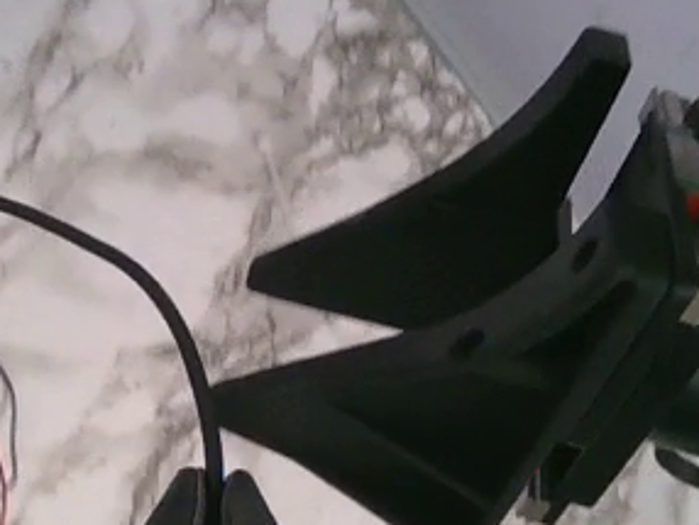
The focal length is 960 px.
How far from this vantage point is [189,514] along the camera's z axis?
115mm

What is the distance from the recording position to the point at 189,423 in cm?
46.6

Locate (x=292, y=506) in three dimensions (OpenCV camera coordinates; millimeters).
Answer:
(-30, 127, 489)

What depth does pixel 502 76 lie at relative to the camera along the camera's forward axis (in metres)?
0.72

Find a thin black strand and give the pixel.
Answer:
(57, 225)

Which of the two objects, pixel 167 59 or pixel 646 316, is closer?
pixel 646 316

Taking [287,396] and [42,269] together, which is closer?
[287,396]

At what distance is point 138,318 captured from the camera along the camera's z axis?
464 millimetres

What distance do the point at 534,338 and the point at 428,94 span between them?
44.9 centimetres

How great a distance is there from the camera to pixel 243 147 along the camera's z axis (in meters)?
0.53

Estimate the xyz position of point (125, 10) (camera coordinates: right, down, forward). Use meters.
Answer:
(-0.119, -0.133, 0.511)

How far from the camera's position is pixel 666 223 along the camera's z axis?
19.7 centimetres

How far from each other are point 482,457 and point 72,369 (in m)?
0.26

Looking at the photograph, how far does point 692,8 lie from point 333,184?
256 millimetres

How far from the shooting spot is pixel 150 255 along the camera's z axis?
0.48 m

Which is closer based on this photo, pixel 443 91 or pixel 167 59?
pixel 167 59

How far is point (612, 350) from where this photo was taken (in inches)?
7.87

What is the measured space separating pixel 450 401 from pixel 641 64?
1.666 ft
